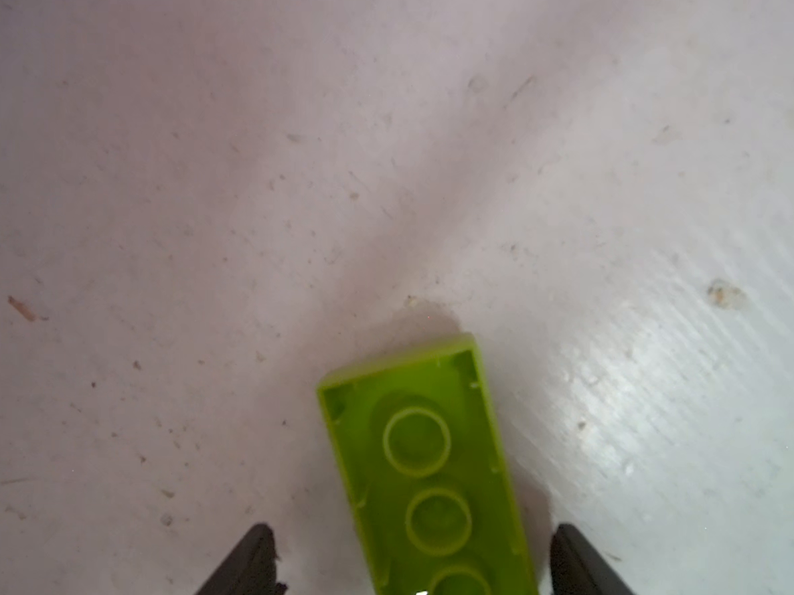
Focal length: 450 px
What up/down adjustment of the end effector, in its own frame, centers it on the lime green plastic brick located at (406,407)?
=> 3.2 cm up
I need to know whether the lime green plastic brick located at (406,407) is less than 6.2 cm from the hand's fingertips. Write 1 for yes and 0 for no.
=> 1
